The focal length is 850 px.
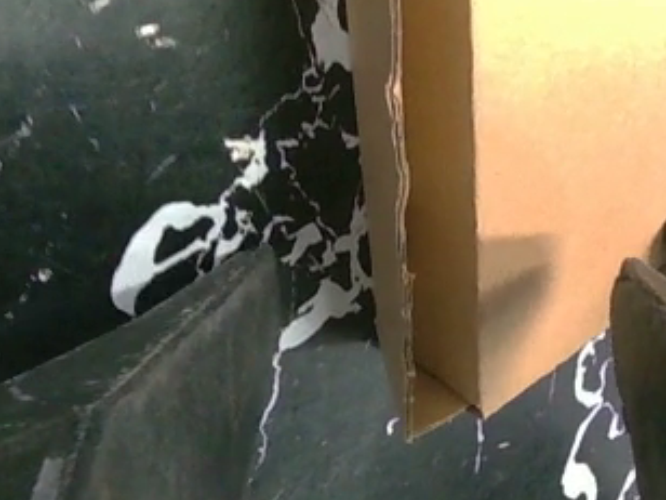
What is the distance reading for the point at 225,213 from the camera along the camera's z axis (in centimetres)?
14.5

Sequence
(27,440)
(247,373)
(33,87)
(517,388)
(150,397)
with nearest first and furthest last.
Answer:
1. (27,440)
2. (150,397)
3. (33,87)
4. (247,373)
5. (517,388)

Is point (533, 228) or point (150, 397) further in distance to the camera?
point (533, 228)

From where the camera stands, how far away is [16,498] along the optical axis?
0.228 feet

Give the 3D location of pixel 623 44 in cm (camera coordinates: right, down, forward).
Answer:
(5.0, -3.6, 14.0)

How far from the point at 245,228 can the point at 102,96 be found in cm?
3.6

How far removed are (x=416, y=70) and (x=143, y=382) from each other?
6.3 cm

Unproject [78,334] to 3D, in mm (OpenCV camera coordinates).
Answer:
(-39, 13, 139)

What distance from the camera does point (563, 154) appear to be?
142mm

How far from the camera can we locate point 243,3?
131 mm

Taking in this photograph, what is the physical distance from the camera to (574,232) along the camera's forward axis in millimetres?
154

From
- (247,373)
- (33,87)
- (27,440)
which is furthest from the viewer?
(247,373)

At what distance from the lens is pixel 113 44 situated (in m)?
0.122

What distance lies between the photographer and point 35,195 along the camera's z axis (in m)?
0.125

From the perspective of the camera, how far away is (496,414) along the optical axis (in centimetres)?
22.4

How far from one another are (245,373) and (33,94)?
2.07 inches

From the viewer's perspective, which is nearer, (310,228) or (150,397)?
(150,397)

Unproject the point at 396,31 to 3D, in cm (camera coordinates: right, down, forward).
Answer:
(1.0, -3.3, 12.6)

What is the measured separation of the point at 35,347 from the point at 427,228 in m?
0.064

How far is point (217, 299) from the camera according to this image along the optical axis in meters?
0.123

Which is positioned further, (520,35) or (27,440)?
(520,35)

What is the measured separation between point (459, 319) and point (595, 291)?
36 millimetres

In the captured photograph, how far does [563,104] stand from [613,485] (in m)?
0.195
